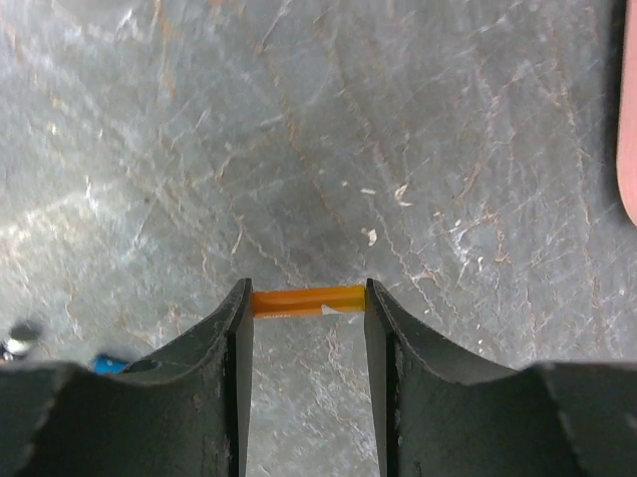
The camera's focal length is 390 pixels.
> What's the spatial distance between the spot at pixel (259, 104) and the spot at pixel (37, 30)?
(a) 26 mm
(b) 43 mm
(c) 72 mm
c
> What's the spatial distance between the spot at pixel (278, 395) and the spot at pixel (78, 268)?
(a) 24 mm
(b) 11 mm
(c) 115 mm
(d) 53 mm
c
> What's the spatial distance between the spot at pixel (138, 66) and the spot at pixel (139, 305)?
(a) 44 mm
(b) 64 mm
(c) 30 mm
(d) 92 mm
d
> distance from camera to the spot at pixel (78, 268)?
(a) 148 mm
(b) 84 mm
a
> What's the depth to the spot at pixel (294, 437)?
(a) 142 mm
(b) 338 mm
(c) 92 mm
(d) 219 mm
d
